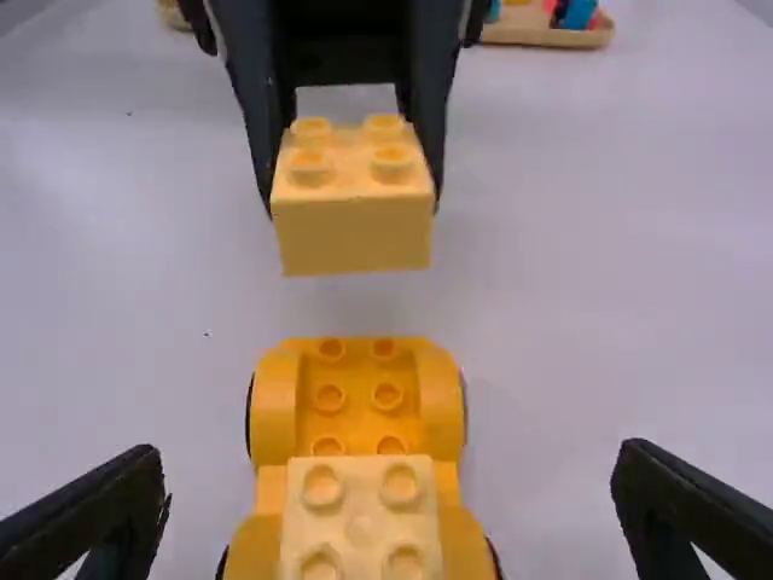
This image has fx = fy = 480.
**Question:** In 3D, how far are the fingertips from the pale yellow block at (360, 515)?
**Answer:** 13 mm

**Question:** Along the direction of approach, how far does the held block at (353, 231) lie ahead of the tips?
**Answer:** 24 mm

**Question:** sideways move needed to align with the held block at (353, 231)?
**Answer:** 8 mm to the left

**Question:** up/down in my cam frame to face the held block at (353, 231)
**Answer:** Up

